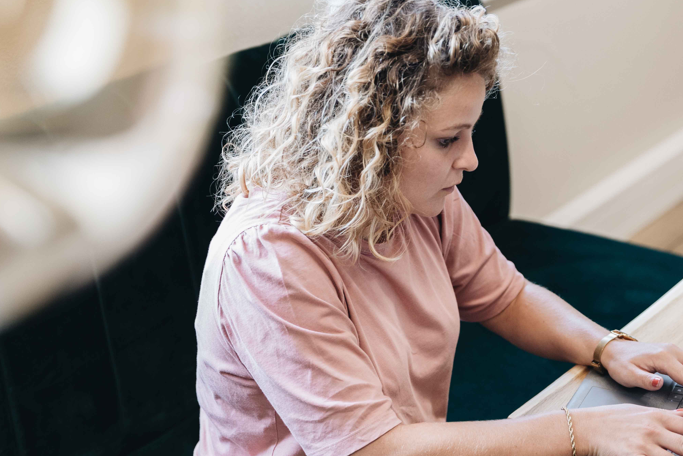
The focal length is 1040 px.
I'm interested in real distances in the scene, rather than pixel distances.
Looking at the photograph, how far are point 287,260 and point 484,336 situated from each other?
0.92 meters

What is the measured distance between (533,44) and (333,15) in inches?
58.7

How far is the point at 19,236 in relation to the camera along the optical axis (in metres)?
1.42

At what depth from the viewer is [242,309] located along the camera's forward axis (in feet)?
3.61

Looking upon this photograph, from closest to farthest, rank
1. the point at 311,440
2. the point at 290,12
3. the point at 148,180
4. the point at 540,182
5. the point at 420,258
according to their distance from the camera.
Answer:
1. the point at 311,440
2. the point at 420,258
3. the point at 148,180
4. the point at 290,12
5. the point at 540,182

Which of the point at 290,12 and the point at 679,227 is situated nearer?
the point at 290,12

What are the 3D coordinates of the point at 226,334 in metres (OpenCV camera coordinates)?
(-0.12, 0.12, 1.14)

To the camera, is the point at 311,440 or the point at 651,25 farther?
the point at 651,25

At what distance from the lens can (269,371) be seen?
108 cm

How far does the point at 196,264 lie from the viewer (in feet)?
5.41

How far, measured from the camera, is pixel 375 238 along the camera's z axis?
115 centimetres

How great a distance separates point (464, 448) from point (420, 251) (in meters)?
0.27

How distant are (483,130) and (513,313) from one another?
823mm

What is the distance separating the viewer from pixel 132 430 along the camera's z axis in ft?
5.21

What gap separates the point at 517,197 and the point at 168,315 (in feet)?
4.48

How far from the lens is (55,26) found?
4.93 feet

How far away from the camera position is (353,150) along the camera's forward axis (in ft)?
3.60

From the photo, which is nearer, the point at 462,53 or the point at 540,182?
the point at 462,53

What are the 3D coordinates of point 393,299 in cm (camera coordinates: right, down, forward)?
(6, 8, 123)

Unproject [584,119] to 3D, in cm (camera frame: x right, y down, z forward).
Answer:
(68, -31, 289)

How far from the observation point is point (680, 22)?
10.5 feet

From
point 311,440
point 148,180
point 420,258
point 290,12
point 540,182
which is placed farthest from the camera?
point 540,182

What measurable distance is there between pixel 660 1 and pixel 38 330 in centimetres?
226
